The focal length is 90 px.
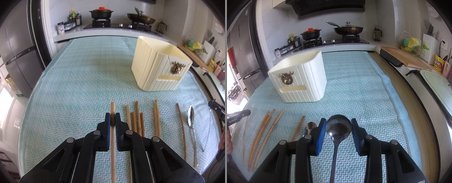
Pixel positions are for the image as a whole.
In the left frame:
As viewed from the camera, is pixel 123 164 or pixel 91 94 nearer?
pixel 123 164

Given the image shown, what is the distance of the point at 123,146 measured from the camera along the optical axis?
62mm

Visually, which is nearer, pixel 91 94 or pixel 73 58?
pixel 91 94

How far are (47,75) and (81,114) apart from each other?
22.7 centimetres

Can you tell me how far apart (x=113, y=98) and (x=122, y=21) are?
1.181 meters

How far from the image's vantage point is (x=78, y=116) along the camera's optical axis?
18.7 cm

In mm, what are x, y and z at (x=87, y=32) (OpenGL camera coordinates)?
(-186, 459, -517)

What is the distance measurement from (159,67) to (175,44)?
0.673m

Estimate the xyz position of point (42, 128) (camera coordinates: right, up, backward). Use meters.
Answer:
(-0.176, -0.089, -0.153)

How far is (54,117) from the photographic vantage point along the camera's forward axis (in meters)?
0.178

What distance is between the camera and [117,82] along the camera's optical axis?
10.35 inches

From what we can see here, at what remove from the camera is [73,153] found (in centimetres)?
5.1

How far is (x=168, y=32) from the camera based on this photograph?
0.753 meters

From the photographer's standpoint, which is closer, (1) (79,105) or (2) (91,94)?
(1) (79,105)

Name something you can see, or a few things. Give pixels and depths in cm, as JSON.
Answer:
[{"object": "pale teal woven mat", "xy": [79, 78], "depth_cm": 26.4}, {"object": "tan wooden chopstick", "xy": [113, 140], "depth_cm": 11.1}, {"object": "blue mat", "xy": [79, 87], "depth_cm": 24.1}]

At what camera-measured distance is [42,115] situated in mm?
174

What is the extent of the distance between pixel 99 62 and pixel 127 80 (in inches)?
5.34

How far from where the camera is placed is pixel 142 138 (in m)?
0.071
